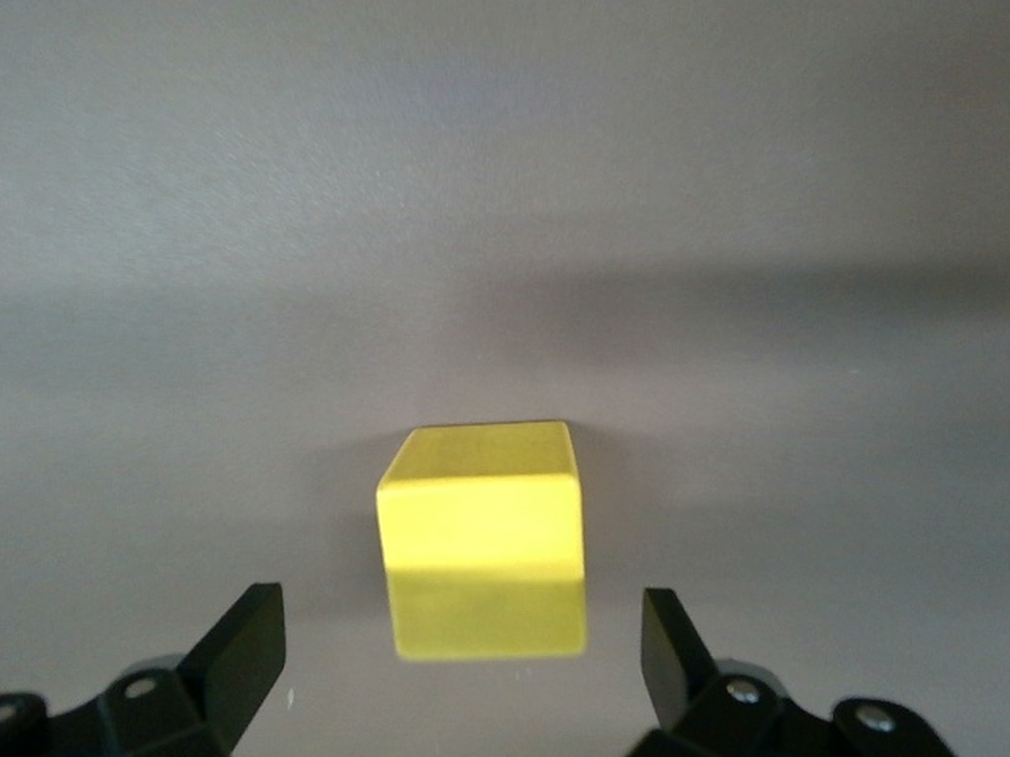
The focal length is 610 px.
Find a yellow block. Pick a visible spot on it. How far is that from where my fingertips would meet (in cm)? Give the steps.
Where the fingertips would meet: at (468, 603), depth ≈ 16.4 cm
Yellow block: at (478, 500), depth ≈ 14.9 cm
Forward = object depth - fingertip depth = 14.9 - 16.4 = -1.5 cm
Right of the fingertips ≈ 0.4 cm
Down from the fingertips ≈ -3.1 cm
Total distance = √(forward² + right² + down²) = √((-1.5)² + 0.4² + (-3.1)²) = 3.5 cm
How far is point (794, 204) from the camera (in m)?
0.175
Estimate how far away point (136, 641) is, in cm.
21.3
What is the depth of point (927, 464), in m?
0.191
